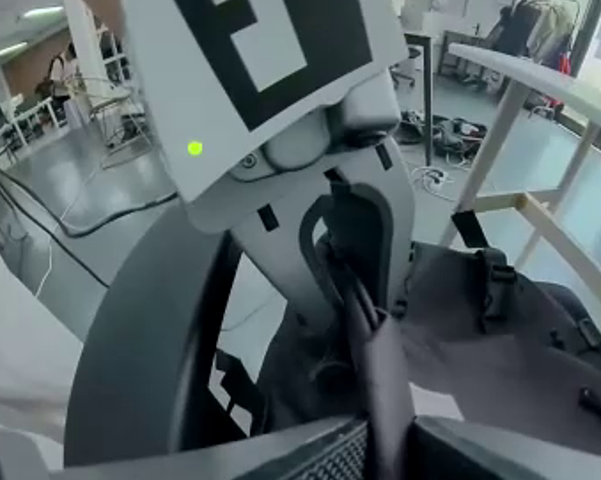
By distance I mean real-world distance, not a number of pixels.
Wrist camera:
Q1. Checking: how far is the point at (506, 381) from the point at (284, 170)? Reply in plain English.
A1. Straight-line distance, the point at (506, 381) to the point at (284, 170): 20.0 cm.

Q2. Checking: how far is the point at (479, 124) from the point at (444, 121)? Reply in plain English.
A2. Straight-line distance, the point at (479, 124) to the point at (444, 121): 23.5 cm.

Q3. Checking: how far is the point at (486, 154) from the point at (451, 365)? Reply in plain English.
A3. Straight-line distance, the point at (486, 154) to the point at (451, 365): 40.3 cm.

